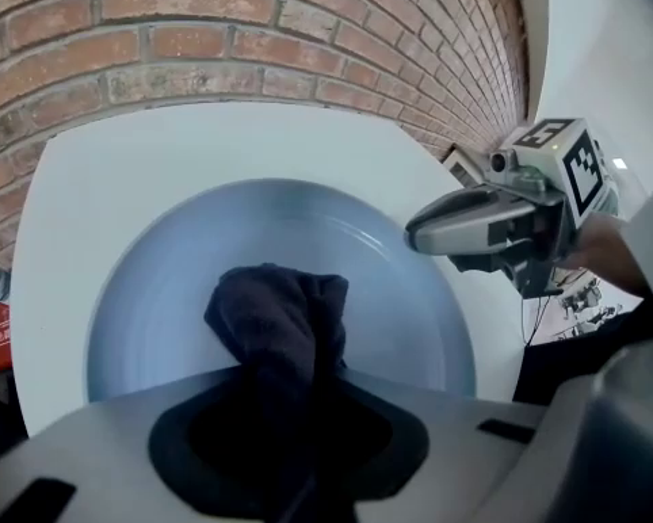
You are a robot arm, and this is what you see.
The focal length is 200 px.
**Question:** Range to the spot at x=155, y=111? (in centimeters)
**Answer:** About 19.4 centimeters

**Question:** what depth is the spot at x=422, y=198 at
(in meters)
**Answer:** About 0.367 meters

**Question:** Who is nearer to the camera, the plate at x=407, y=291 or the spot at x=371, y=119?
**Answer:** The plate at x=407, y=291

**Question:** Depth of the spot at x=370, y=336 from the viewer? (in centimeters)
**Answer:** About 15.2 centimeters

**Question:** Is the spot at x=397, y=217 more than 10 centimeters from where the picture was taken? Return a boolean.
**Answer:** True

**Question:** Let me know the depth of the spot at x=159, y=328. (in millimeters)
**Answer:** About 87 millimeters

